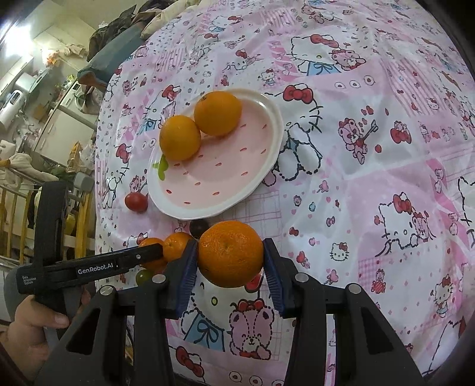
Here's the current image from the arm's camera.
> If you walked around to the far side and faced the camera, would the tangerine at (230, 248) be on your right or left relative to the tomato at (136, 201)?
Left
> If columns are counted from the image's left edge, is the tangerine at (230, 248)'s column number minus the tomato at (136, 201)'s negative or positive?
Positive
